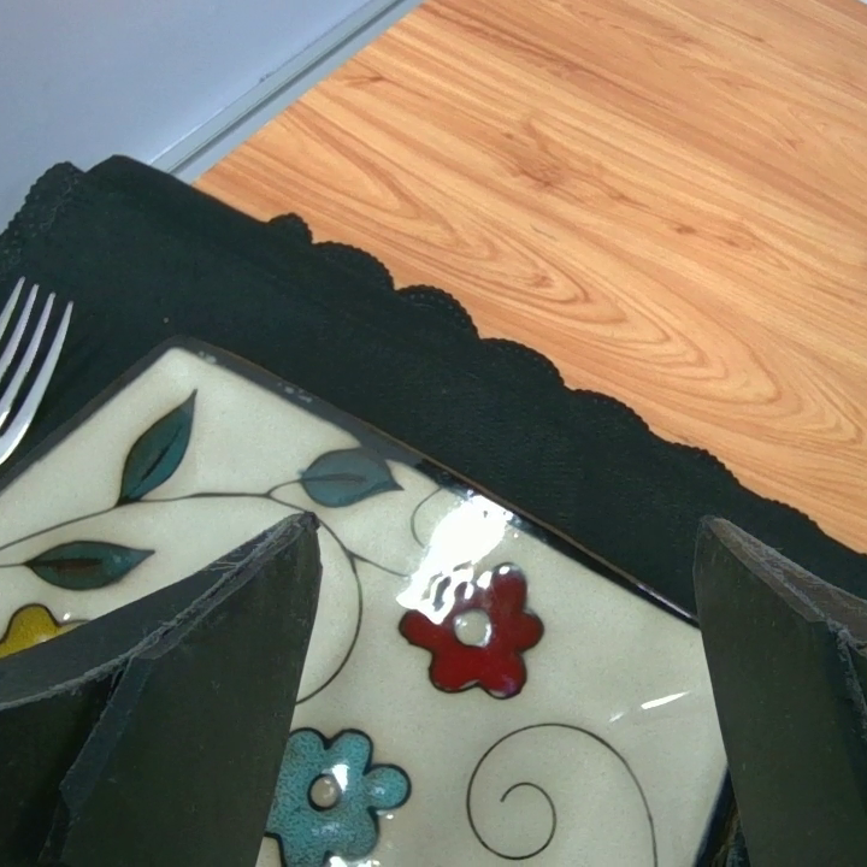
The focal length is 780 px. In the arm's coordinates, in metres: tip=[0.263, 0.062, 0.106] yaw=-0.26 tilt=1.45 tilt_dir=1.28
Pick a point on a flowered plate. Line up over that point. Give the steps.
Flowered plate: pixel (502, 742)
Where the gripper would land: (454, 664)
Error right in the picture ≈ 0.014 m
Error up in the picture ≈ -0.020 m
Picture right, in the arm's axes = (cos(yaw), sin(yaw)) = (cos(-0.26), sin(-0.26)) = (0.966, -0.257)
Picture up, in the arm's axes = (-sin(yaw), cos(yaw)) = (0.257, 0.966)
Move = error right × picture right + error up × picture up = 0.014 × (0.966, -0.257) + (-0.020) × (0.257, 0.966) = (0.008, -0.023) m
Goal = tip + move = (0.263, 0.062) + (0.008, -0.023) = (0.271, 0.039) m
Distance to move = √(0.008² + (-0.023)²) = 0.024 m
Lined up already (within 0.02 m)? 0.024 ≥ 0.02, so no
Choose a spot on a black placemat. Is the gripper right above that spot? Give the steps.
Black placemat: pixel (170, 266)
Where the gripper would land: (454, 664)
Error right in the picture ≈ -0.105 m
Error up in the picture ≈ 0.130 m
Picture right, in the arm's axes = (cos(yaw), sin(yaw)) = (cos(-0.26), sin(-0.26)) = (0.966, -0.257)
Picture up, in the arm's axes = (-sin(yaw), cos(yaw)) = (0.257, 0.966)
Move = error right × picture right + error up × picture up = -0.105 × (0.966, -0.257) + 0.130 × (0.257, 0.966) = (-0.068, 0.153) m
Goal = tip + move = (0.263, 0.062) + (-0.068, 0.153) = (0.195, 0.215) m
Distance to move = √((-0.068)² + 0.153²) = 0.167 m
Lined up (within 0.02 m)? 0.167 ≥ 0.02, so no
